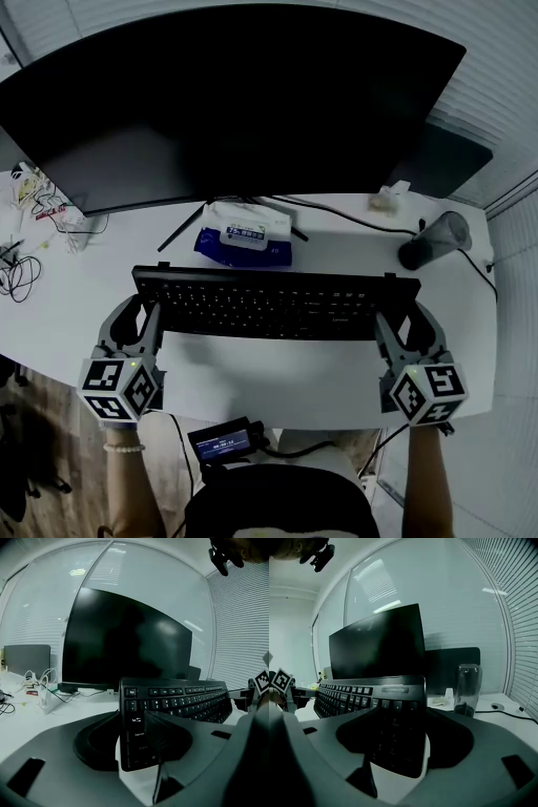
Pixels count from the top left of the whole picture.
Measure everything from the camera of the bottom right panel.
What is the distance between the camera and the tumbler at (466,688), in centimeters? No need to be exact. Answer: 17 centimeters
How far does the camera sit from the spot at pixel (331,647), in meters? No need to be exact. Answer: 0.42 meters
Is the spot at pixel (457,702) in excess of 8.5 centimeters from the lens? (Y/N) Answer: Y
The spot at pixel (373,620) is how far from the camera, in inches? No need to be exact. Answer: 13 inches
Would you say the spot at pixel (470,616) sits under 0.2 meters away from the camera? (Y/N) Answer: N
